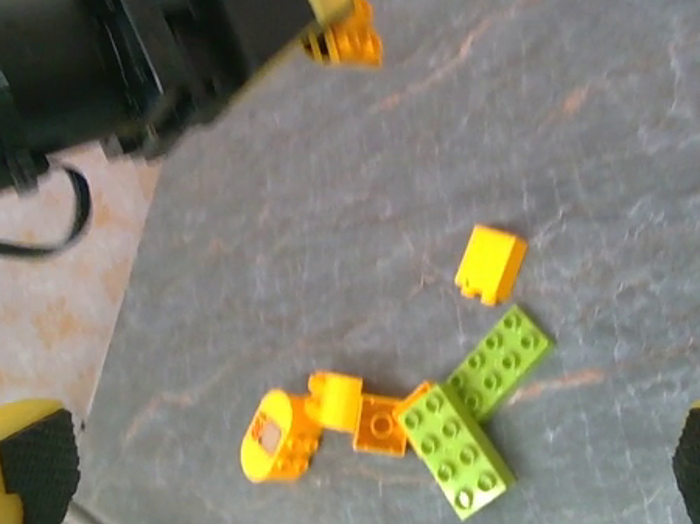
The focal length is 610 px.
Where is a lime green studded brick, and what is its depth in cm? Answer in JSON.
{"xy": [445, 436], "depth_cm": 32.8}
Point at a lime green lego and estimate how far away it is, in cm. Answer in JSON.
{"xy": [486, 378], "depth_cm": 34.5}
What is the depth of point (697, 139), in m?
0.323
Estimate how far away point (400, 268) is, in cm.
43.5
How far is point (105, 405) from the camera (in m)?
0.656
